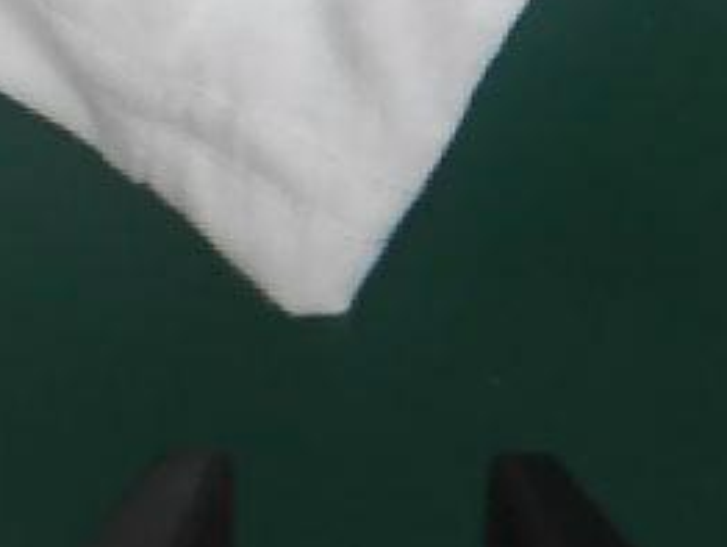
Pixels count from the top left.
[request] From the camera's point of view, how much farther is the point at (203, 442) than the point at (611, 240)? Tell me briefly.
[reply] Just about 2.9 cm.
[request] Depth to the point at (31, 281), please. Tell me briefly.
[reply] I'd estimate 19.1 cm.
[request] Is the point at (65, 528) nearer the camera than the point at (312, 190), or is it the reverse? Tell me briefly.
[reply] The closer one is the point at (312, 190).
[request] What's the depth of the point at (73, 87) in this frame? Tell me briefly.
[reply] I'd estimate 17.6 cm.
[request] Estimate the distance from the camera to the point at (600, 354). Tell me briefly.
[reply] 17.2 cm from the camera.
